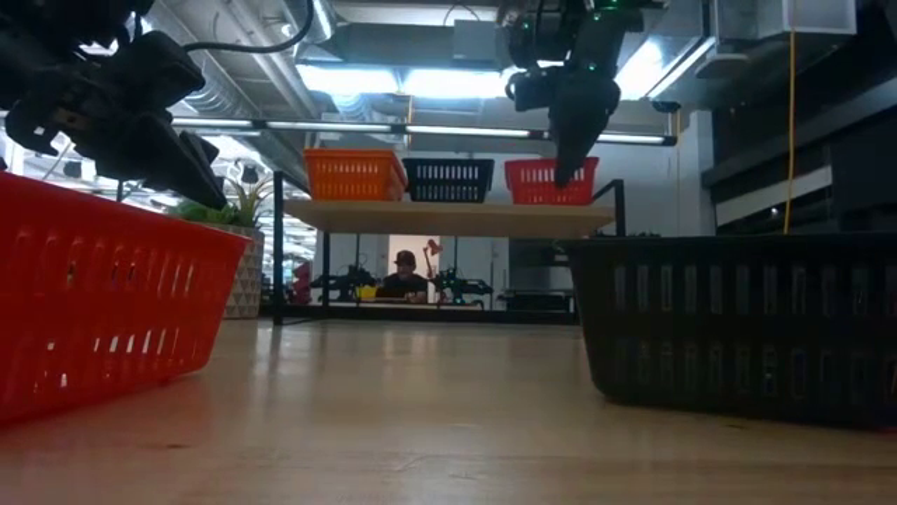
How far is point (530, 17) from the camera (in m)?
0.56
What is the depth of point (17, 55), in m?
0.35
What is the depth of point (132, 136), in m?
0.34
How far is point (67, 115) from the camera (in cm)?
29.9
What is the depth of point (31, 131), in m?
0.28
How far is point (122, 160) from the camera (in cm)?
34.4
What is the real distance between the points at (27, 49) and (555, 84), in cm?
47.9
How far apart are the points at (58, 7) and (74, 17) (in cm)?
1.1
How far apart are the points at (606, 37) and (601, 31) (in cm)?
0.8
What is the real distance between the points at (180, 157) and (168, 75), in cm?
7.3
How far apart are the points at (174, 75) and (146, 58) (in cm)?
2.3
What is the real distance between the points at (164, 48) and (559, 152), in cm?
39.5
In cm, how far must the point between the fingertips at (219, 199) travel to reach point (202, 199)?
1.3
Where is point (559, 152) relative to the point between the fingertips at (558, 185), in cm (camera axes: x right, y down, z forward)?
-0.1, -3.7, -1.3
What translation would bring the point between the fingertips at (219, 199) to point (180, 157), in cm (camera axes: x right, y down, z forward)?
-2.1, -3.1, -1.8
